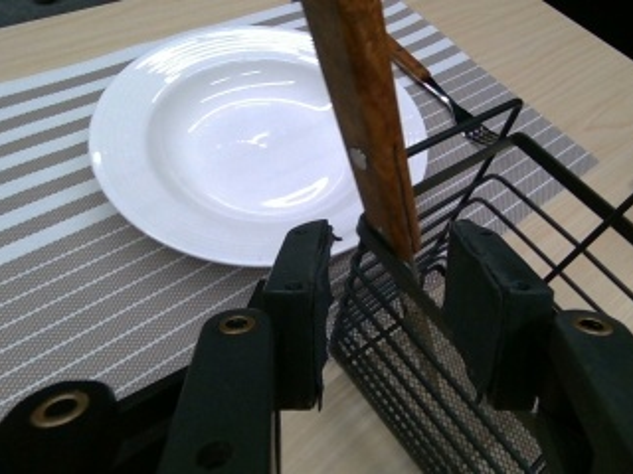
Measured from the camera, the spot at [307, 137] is 31 centimeters away.
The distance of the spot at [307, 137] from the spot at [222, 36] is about 10 centimeters.
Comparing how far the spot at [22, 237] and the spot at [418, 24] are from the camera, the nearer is the spot at [22, 237].
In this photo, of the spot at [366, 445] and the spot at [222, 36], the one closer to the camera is the spot at [366, 445].
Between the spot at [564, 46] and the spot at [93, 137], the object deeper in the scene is the spot at [564, 46].
